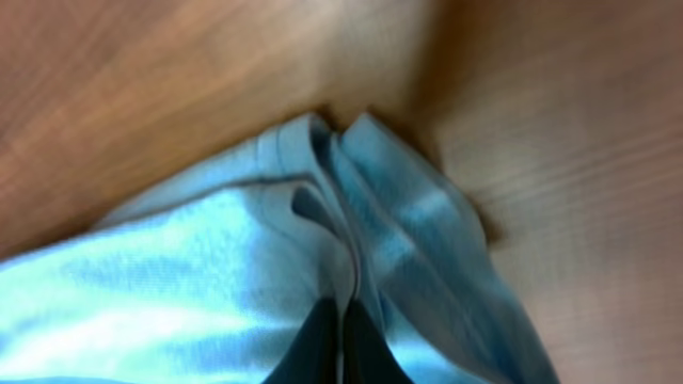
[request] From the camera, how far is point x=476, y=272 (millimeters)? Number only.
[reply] 110
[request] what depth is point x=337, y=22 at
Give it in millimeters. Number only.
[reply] 85
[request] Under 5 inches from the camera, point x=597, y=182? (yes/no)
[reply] Yes
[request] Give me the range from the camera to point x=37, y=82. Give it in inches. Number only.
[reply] 4.4
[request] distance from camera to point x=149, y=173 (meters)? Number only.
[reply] 0.124
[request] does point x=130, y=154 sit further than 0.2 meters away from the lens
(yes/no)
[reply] No
